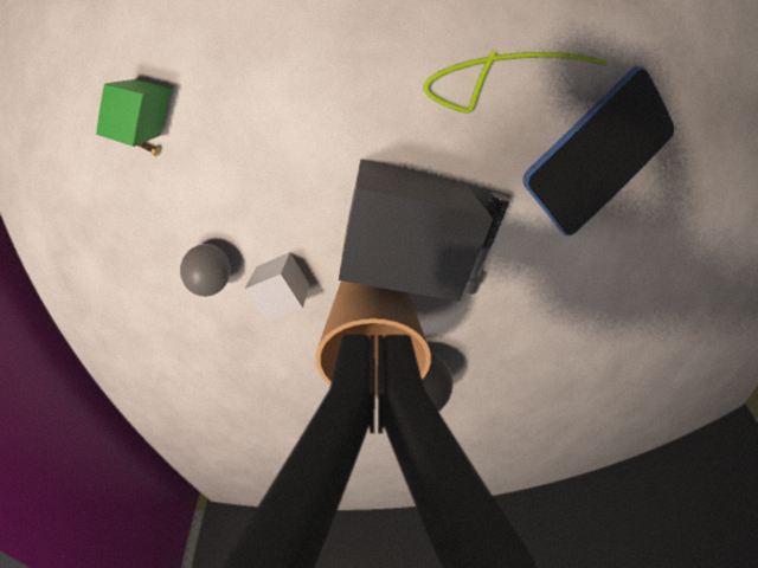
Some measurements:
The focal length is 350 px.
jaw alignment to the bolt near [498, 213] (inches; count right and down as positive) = (4, 0)
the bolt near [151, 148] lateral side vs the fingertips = left
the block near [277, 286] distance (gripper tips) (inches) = 6
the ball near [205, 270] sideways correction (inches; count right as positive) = -5
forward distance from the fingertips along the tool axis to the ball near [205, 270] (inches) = 5
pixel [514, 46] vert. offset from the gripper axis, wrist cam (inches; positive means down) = -5
